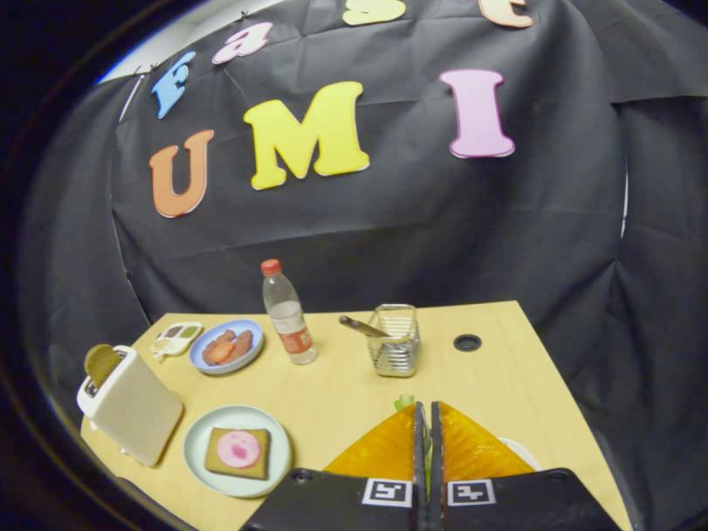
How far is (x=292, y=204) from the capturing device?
0.77 metres

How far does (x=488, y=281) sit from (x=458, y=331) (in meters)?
0.28

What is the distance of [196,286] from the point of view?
2.954 feet

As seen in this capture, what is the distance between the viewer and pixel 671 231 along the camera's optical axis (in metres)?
0.31

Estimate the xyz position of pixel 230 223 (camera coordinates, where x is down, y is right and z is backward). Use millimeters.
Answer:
(-153, -400, -821)

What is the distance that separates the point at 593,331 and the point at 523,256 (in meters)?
0.41

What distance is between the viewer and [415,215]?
2.327ft

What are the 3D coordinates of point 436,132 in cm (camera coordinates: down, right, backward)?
(-38.9, 18.1, -61.1)

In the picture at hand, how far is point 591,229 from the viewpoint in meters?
0.55

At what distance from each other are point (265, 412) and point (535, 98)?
3.181ft

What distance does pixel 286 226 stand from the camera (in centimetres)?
79.4

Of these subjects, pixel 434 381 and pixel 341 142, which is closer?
pixel 434 381

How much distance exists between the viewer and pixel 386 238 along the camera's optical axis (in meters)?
0.75

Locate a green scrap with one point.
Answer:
(403, 402)

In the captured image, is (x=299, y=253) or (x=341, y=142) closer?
(x=341, y=142)

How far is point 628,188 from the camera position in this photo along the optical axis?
447mm

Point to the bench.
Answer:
(496, 373)

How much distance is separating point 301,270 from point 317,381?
1.380 ft
